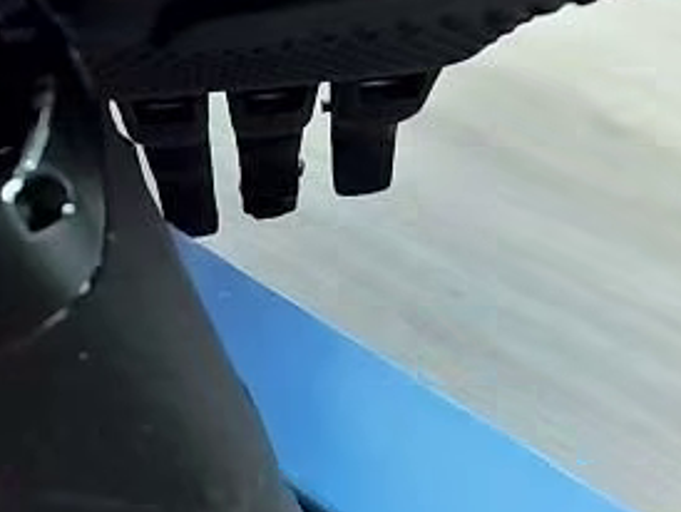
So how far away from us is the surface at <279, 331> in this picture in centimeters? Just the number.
11.9

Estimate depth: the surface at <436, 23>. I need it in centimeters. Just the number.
7.5

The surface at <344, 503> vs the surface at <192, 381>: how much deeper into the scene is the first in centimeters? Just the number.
3.9

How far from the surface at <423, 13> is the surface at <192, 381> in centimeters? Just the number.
4.0

